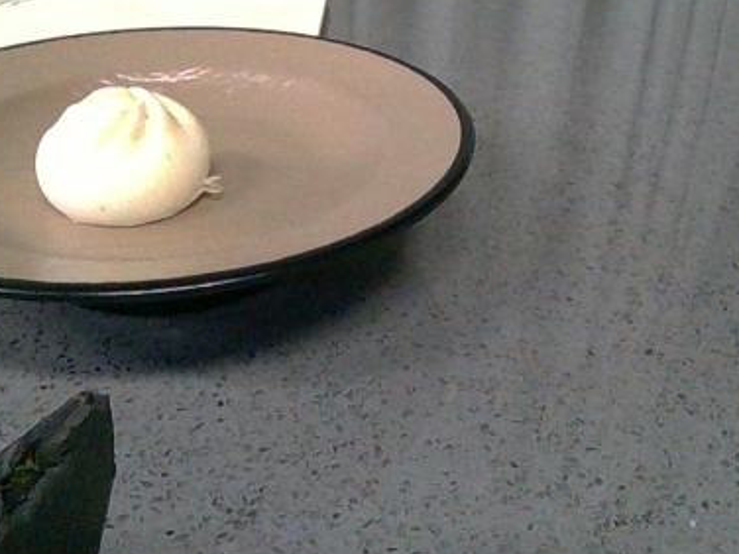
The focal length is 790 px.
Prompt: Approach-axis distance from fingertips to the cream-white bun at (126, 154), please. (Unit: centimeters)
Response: approximately 15.4 cm

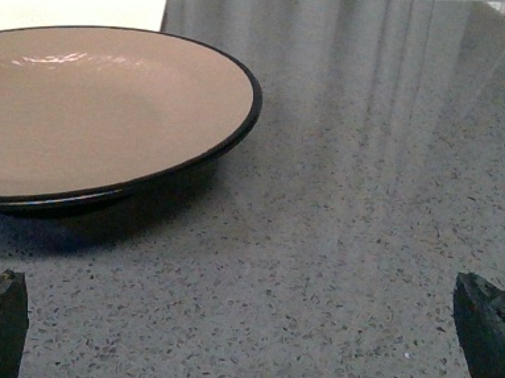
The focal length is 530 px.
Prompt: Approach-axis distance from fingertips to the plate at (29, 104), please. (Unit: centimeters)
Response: approximately 22.7 cm

